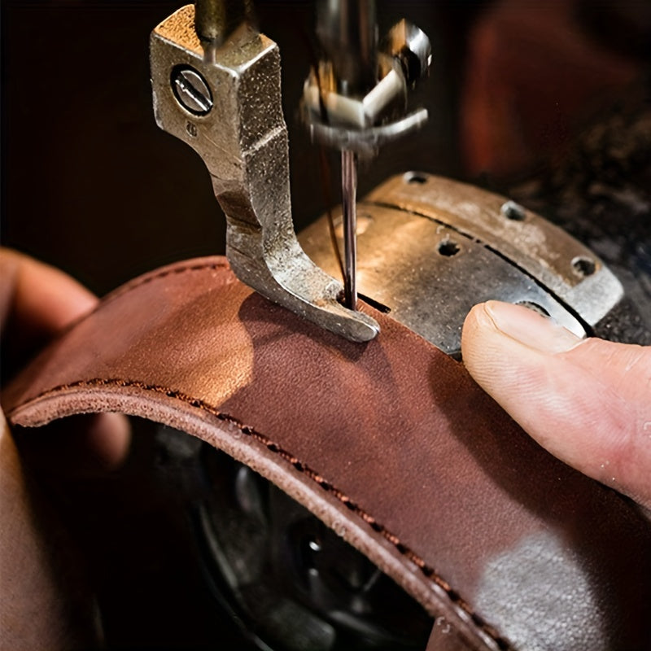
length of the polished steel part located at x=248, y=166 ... 4.2 cm
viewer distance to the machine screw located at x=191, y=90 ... 17.2 cm
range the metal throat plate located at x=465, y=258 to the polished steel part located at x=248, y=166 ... 4.3 cm
